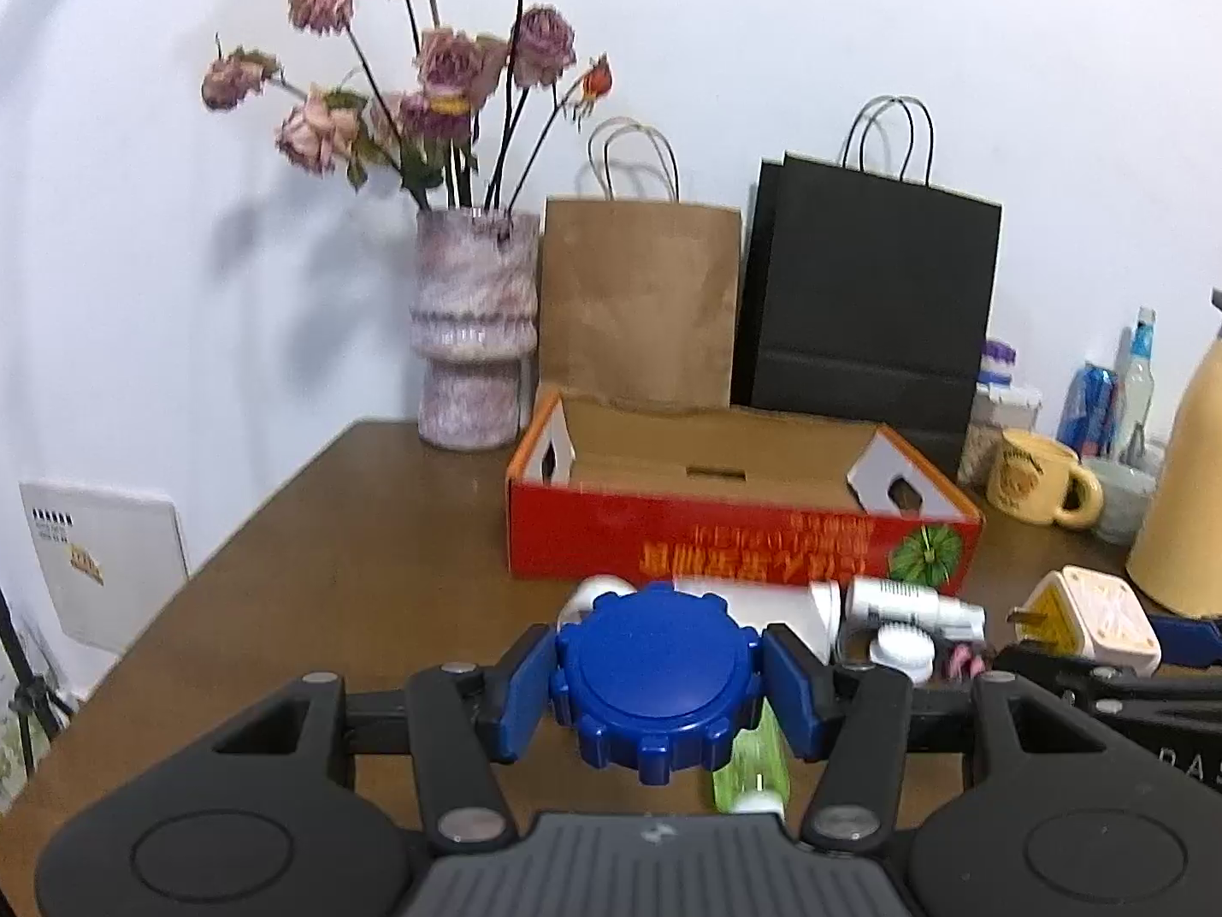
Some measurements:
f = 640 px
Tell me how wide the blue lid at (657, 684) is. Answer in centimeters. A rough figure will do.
Around 5 cm.
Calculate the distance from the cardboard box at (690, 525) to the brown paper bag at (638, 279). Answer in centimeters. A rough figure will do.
Around 33 cm.
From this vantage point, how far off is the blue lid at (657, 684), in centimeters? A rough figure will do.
Around 13 cm.
